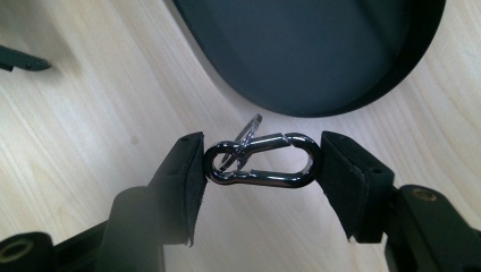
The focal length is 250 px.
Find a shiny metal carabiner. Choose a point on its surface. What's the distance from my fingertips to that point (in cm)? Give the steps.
Where the fingertips would meet: pixel (259, 150), depth ≈ 11.2 cm
Shiny metal carabiner: pixel (276, 141), depth ≈ 9.6 cm
Forward = object depth - fingertip depth = 9.6 - 11.2 = -1.6 cm
Right of the fingertips ≈ 0.5 cm
Down from the fingertips ≈ -0.4 cm
Total distance = √(forward² + right² + down²) = √((-1.6)² + 0.5² + (-0.4)²) = 1.7 cm
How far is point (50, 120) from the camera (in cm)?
18.6
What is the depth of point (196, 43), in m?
0.180
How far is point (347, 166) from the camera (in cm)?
7.8
